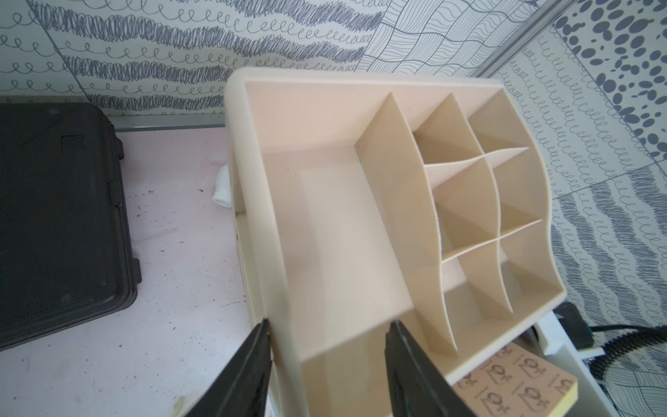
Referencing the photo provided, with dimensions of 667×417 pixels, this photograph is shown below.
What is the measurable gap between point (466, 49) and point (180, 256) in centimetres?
67.0

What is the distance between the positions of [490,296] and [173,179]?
0.40m

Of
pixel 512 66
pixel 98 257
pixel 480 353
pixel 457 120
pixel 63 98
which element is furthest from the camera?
pixel 512 66

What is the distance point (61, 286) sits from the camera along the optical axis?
0.703ft

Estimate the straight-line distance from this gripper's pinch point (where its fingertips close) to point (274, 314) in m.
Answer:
0.03

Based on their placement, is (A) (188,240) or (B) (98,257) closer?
(B) (98,257)

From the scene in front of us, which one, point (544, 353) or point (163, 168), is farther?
point (163, 168)

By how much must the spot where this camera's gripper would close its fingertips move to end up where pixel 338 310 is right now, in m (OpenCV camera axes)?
(0.005, 0.011, 0.048)

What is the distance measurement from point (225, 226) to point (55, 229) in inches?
6.53

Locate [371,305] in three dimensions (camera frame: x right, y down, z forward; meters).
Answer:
(0.028, 0.062, 0.152)

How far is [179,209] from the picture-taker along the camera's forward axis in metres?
0.33

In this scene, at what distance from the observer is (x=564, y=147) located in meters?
0.52

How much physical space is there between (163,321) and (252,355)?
286mm

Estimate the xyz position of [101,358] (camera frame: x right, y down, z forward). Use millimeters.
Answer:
(-245, 158, 253)

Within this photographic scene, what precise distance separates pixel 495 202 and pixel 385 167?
0.08 metres

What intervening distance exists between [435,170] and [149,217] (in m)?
0.35

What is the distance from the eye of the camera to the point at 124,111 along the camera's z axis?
1.177 ft

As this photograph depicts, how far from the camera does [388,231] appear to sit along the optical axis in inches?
6.75

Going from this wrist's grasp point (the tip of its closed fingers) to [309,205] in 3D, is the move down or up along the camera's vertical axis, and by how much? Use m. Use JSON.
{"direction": "up", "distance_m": 0.048}

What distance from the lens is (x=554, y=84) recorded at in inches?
20.26

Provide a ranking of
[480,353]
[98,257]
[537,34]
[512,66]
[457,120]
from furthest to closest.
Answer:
[512,66]
[537,34]
[98,257]
[457,120]
[480,353]

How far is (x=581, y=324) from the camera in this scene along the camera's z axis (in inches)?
7.18

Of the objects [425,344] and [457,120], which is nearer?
[425,344]

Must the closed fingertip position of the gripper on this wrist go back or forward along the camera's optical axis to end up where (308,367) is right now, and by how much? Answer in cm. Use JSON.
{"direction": "forward", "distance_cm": 3.3}

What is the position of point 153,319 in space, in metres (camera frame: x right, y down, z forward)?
(-0.210, 0.131, 0.280)

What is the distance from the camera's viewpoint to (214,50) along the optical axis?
1.064 ft

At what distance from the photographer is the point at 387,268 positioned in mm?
164
